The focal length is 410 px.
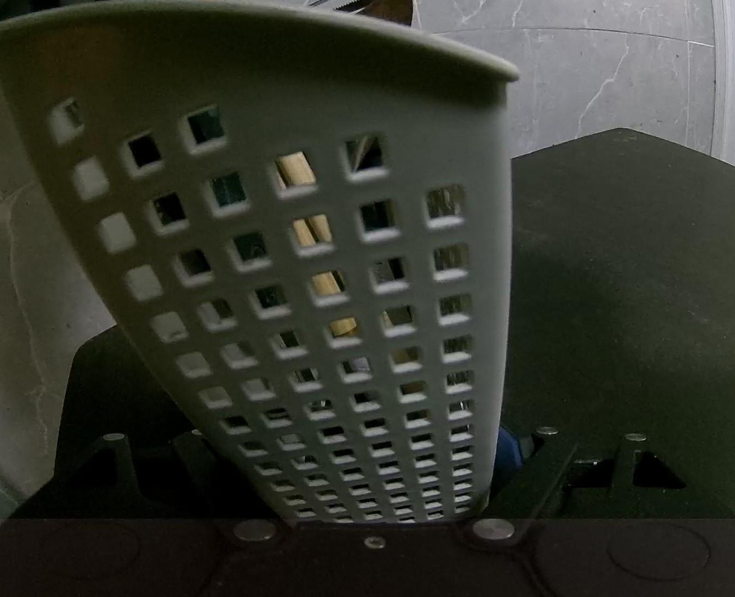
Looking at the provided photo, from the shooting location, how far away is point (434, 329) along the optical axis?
0.063m

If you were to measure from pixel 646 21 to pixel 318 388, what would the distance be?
698mm

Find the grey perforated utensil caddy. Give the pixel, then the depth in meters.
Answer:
(282, 277), 0.056 meters

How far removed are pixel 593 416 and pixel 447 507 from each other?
66mm

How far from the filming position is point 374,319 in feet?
0.200

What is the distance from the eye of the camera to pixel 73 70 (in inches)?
1.38

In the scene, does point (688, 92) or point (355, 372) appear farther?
point (688, 92)

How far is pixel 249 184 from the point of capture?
1.87 inches

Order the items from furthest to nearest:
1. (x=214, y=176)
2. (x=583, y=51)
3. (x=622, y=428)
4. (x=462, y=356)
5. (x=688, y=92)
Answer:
(x=688, y=92) → (x=583, y=51) → (x=622, y=428) → (x=462, y=356) → (x=214, y=176)

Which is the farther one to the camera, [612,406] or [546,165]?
[546,165]

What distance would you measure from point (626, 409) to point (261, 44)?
15.2 centimetres

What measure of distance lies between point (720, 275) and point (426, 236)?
0.745ft

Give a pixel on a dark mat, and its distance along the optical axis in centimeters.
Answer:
(642,277), 17.9 centimeters

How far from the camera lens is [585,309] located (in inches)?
6.64

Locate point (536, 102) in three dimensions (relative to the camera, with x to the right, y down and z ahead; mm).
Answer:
(187, -221, 390)

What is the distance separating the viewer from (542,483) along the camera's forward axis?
0.232 feet

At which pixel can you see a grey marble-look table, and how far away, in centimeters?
(559,38), 35.9 centimeters

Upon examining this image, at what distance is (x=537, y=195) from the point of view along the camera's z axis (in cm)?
26.9

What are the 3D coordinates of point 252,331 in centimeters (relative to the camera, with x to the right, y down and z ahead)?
(-1.8, 0.5, 6.0)

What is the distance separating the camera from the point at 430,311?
6.1 cm
